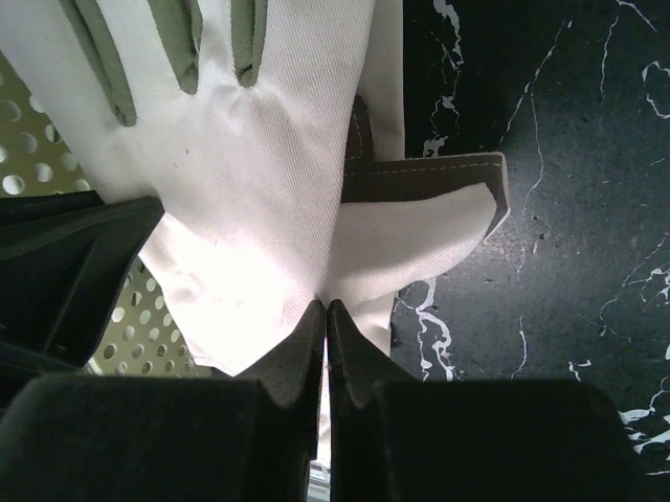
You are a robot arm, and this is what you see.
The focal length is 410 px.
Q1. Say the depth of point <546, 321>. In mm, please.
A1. 212 millimetres

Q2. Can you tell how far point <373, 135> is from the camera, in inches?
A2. 7.1 inches

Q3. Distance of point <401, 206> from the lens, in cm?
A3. 15.3 centimetres

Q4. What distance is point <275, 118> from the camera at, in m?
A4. 0.126 metres

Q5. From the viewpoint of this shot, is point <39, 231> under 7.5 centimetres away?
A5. No

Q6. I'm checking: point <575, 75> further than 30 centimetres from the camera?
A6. No

